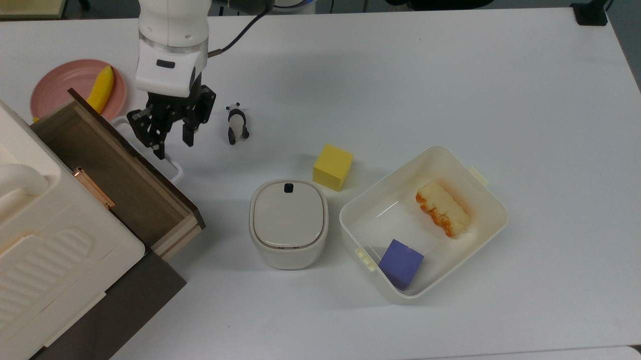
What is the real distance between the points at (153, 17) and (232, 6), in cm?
12.1
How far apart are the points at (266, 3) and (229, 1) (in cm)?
5.0
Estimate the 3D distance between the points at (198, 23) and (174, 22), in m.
0.031
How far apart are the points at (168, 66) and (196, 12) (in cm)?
7.4
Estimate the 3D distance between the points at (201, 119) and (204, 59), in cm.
15.1
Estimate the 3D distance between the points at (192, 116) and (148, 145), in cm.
8.0
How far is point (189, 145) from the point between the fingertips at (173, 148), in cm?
2.6
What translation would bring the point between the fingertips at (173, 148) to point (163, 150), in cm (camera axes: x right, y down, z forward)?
-0.5, 0.5, -3.5
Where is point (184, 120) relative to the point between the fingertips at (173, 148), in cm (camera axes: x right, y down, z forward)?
2.3, -4.5, -1.8
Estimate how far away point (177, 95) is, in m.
0.551
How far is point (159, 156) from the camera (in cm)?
71.9
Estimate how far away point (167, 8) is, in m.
0.509
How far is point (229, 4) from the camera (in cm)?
60.7
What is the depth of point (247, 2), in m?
0.592
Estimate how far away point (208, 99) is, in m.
0.703
